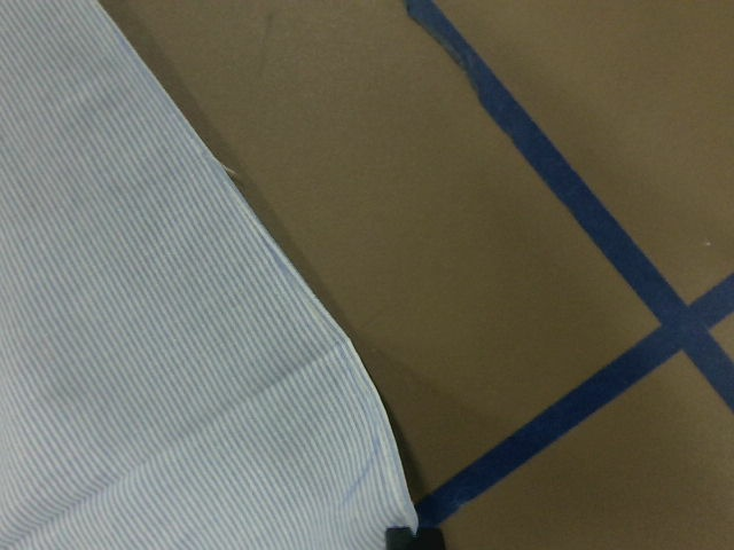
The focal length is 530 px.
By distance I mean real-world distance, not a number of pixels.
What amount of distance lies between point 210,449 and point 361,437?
5.6 cm

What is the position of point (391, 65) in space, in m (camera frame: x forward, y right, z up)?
(0.192, 0.008, 0.075)

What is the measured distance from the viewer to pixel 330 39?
0.195m

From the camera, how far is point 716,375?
175 mm

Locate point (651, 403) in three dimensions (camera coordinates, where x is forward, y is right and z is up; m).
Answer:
(0.177, 0.095, -0.044)

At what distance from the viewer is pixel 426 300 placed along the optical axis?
0.617ft

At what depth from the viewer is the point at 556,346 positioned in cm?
18.2

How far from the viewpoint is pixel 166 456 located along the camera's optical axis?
19.4 centimetres

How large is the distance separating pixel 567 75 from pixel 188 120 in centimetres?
13.9

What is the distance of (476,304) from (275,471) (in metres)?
0.093

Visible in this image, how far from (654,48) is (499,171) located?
66mm

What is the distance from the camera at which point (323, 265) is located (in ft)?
0.635

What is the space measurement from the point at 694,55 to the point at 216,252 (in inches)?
7.10

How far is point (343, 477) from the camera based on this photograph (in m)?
0.183

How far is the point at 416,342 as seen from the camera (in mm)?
188

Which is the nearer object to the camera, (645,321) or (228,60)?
(645,321)

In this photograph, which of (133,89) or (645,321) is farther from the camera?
(133,89)

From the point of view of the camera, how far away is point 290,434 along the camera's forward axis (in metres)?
0.189

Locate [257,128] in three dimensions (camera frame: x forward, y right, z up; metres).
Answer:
(0.198, -0.041, 0.054)

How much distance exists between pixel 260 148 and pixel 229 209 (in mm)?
25
